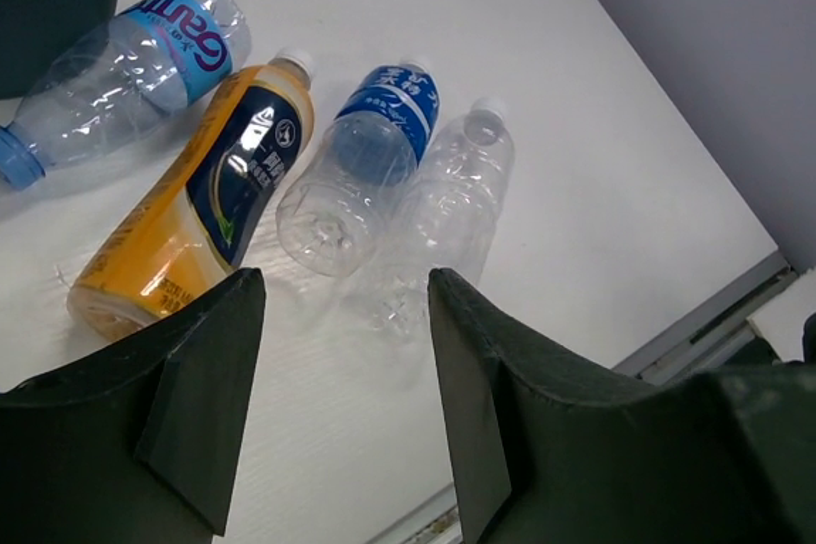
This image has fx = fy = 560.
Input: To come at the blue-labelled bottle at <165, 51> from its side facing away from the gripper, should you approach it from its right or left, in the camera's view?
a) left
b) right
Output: a
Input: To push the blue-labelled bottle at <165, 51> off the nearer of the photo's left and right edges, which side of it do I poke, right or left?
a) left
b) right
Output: b
